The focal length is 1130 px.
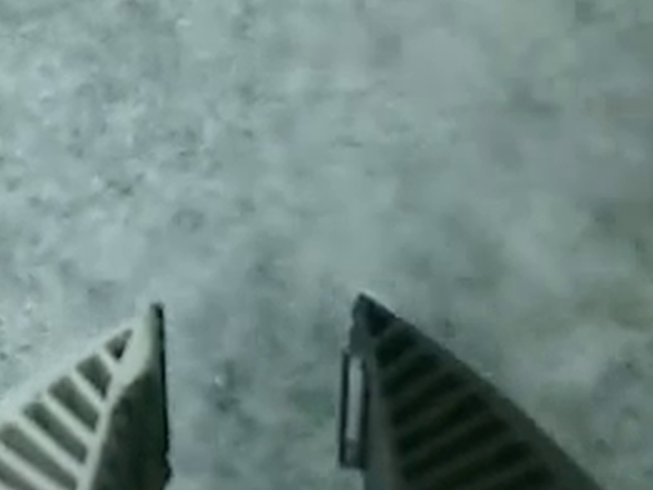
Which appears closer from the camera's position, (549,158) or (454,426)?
(454,426)

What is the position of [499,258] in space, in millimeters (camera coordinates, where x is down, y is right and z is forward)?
(2, 23, 150)

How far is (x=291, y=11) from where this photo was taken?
152 mm

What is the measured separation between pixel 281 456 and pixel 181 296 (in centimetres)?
2.4

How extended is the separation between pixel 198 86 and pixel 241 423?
45mm

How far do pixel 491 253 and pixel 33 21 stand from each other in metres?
0.069

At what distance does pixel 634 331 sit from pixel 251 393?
0.051 m

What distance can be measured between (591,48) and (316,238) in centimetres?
4.6

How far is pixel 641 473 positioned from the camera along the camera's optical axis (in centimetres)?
14.9

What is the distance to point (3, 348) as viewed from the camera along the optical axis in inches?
5.75

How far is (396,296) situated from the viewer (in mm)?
149

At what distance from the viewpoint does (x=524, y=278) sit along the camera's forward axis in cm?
15.0

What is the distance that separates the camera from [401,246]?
15.0cm

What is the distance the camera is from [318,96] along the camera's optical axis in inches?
5.95

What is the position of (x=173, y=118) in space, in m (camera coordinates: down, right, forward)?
(-0.017, -0.020, 0.150)

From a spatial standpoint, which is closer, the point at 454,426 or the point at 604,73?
the point at 454,426

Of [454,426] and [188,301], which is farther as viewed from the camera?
[188,301]

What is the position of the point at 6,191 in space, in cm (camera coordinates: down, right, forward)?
(-0.7, -4.2, 14.8)

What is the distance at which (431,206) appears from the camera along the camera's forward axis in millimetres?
151

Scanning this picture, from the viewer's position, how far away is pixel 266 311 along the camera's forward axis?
5.83 inches
